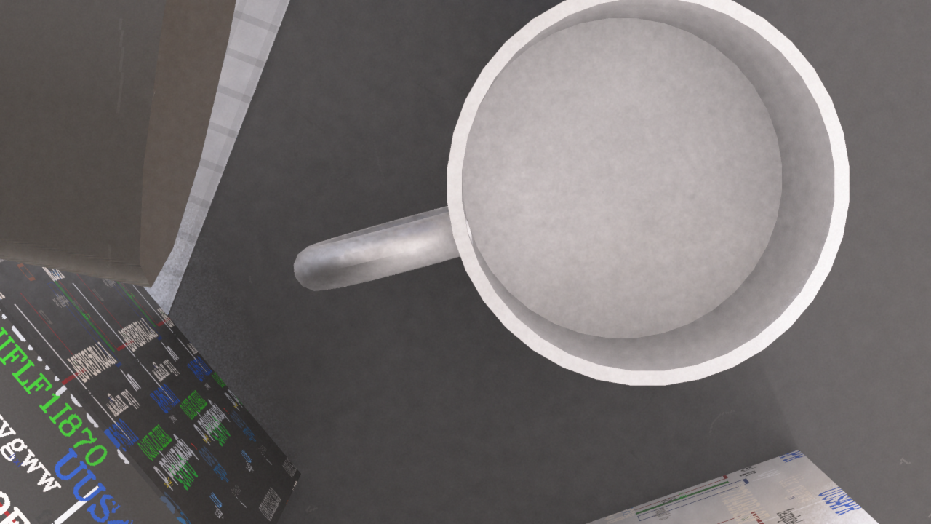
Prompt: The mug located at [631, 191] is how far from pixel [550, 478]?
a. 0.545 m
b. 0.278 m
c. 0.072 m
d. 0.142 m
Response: c

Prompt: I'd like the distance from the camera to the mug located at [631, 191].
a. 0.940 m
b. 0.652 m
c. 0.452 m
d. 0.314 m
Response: b

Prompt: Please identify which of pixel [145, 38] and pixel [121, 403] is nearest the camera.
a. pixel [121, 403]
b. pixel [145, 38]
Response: b

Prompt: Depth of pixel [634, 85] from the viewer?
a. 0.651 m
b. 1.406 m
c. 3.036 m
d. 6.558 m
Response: a

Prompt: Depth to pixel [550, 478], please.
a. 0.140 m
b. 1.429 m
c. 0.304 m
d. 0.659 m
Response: d

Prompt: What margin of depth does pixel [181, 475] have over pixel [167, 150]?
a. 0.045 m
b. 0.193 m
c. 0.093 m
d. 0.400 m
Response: b

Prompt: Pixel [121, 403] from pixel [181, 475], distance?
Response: 0.018 m

